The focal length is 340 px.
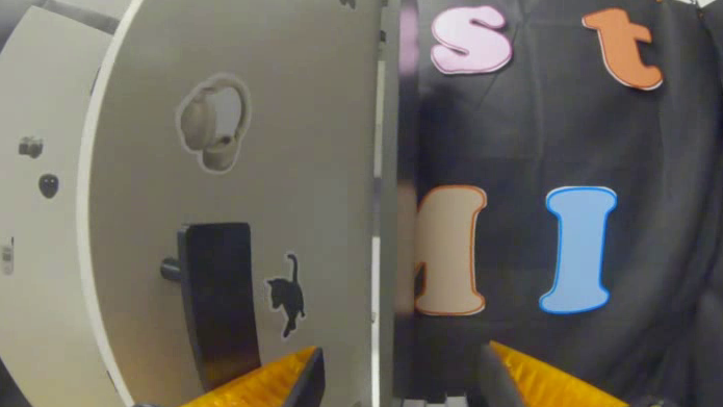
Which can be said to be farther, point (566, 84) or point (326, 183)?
point (566, 84)

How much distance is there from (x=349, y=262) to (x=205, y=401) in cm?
19.2

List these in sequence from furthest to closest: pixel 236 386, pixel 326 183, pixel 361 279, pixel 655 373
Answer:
pixel 655 373
pixel 361 279
pixel 326 183
pixel 236 386

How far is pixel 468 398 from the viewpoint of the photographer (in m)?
0.662

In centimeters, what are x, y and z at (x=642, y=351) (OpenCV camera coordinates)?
(66.6, 40.8, 51.0)

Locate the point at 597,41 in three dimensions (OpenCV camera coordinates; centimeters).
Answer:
(54.3, -45.1, 55.2)

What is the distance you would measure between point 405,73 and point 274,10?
20.4 centimetres

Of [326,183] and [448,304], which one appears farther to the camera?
[448,304]

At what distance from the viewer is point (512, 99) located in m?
0.638

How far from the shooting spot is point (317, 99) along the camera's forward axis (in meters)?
0.228

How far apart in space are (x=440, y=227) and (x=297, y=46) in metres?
0.549

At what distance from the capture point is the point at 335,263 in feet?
0.833

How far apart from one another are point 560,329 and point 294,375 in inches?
27.77

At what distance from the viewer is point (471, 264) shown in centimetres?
65.8

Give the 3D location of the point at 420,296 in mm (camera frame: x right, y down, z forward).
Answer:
(125, 227, 684)

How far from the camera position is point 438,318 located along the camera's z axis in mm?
686

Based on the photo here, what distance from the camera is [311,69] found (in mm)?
218

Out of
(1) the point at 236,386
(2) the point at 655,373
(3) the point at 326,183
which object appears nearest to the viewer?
(1) the point at 236,386

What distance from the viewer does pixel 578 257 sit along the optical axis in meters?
0.582

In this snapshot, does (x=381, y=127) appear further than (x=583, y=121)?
No

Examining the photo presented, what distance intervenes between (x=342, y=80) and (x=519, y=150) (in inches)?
20.07

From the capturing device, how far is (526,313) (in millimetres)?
621

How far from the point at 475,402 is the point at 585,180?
657 mm
